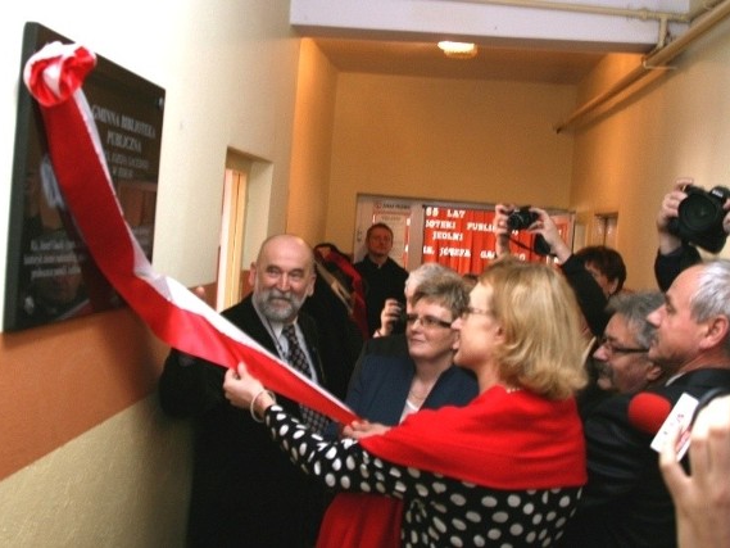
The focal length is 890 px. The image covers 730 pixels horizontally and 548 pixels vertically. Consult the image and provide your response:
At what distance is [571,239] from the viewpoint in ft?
25.0

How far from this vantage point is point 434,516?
5.83 ft

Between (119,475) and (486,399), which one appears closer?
(486,399)

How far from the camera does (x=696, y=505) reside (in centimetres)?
78

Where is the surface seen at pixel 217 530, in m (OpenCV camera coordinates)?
(-0.44, 0.77, 2.71)

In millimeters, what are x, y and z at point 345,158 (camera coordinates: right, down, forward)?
(-174, -1048, 8122)

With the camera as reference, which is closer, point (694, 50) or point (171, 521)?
point (171, 521)

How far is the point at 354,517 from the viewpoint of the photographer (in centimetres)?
202

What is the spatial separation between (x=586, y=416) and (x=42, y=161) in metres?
1.36

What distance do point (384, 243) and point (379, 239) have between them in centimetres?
5

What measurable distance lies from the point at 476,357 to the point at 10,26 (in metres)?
1.07

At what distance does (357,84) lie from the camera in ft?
26.7

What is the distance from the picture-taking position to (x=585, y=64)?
7065mm

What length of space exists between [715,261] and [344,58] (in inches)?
227

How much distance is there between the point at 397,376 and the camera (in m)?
2.49

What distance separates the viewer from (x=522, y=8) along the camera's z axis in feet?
14.7

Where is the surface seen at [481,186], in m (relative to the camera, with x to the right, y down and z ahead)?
(1.05, -0.79, 8.04)

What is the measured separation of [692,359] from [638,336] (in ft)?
1.26

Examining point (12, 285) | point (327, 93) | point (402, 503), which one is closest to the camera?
point (12, 285)

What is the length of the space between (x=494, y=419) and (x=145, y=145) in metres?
1.14

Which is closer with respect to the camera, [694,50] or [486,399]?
[486,399]

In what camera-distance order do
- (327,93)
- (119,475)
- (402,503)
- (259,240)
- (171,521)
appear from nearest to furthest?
(402,503)
(119,475)
(171,521)
(259,240)
(327,93)

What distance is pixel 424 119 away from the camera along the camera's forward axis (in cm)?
806
